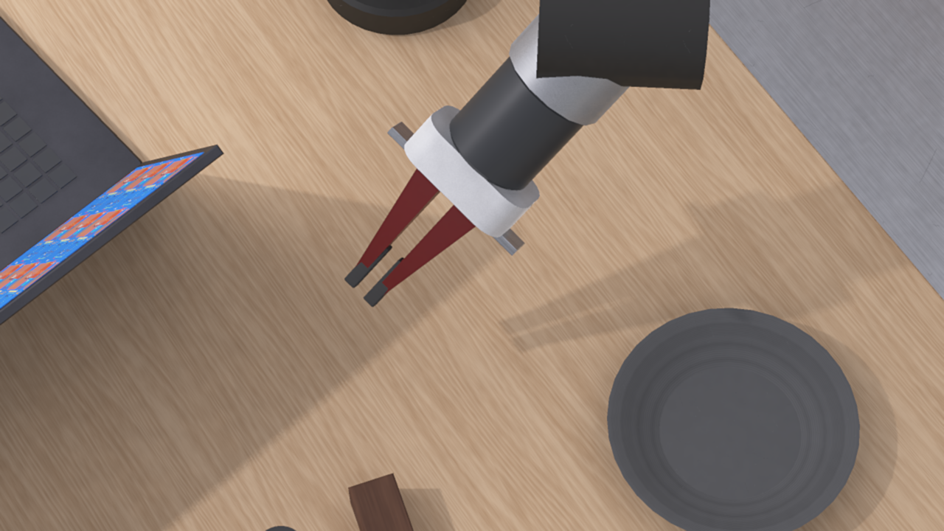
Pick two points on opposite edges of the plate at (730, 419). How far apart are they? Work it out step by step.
True span ≈ 18.3 cm
Edges: (607, 419), (858, 419)
Span in pixels = 858 − 607 = 251 px
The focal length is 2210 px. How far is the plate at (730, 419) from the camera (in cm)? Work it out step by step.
Depth = focal length × true span / span in pixels = 2210 × 18.3 / 251 = 161.1 cm
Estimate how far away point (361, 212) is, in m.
1.713
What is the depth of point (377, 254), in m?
1.553
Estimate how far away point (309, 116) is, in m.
1.752
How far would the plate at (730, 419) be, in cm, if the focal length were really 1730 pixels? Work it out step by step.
Depth = focal length × true span / span in pixels = 1730 × 18.3 / 251 = 126.1 cm
